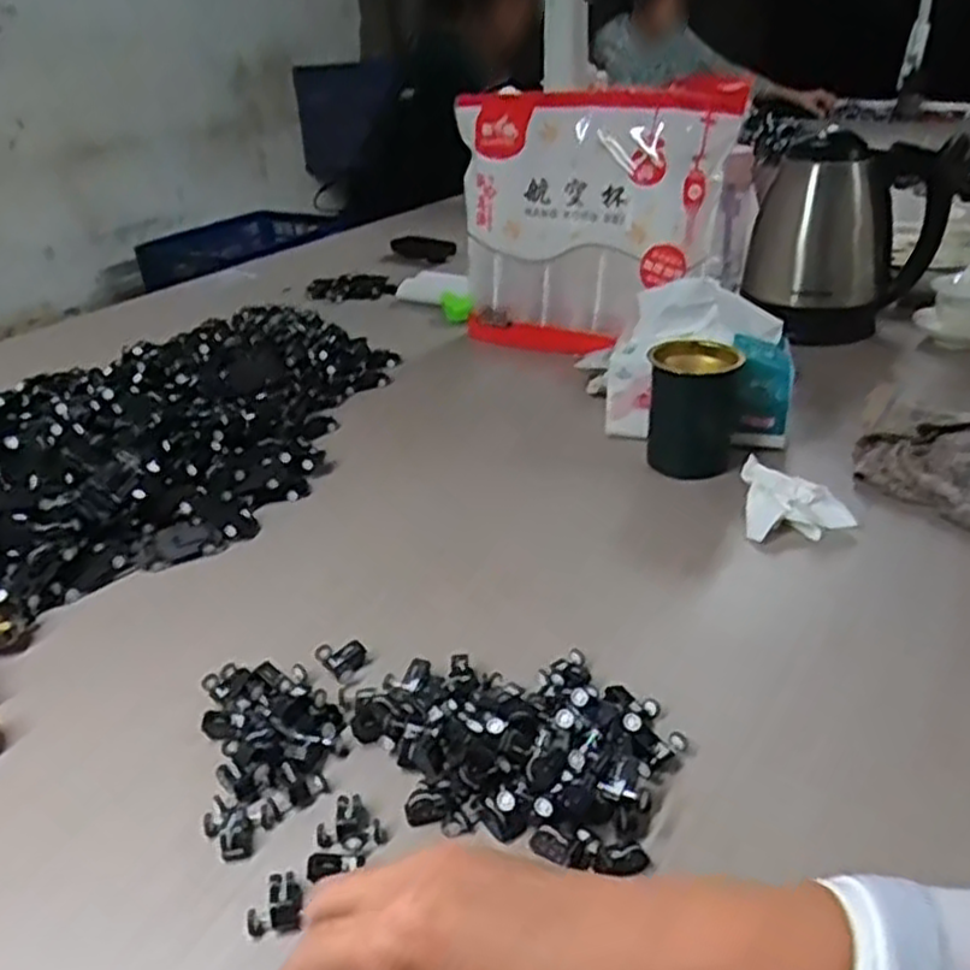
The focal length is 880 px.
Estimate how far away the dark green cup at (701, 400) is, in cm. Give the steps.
Opposite edges: (695, 338), (695, 479)
True size ≈ 12.3 cm
Size in the image = 479 − 338 = 141 px
Distance = focal length × true size / size in the image = 880 × 12.3 / 141 = 76.8 cm
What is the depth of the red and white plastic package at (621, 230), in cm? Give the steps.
Opposite edges: (455, 103), (749, 103)
True size ≈ 32.5 cm
Size in the image = 749 − 455 = 294 px
Distance = focal length × true size / size in the image = 880 × 32.5 / 294 = 97.3 cm
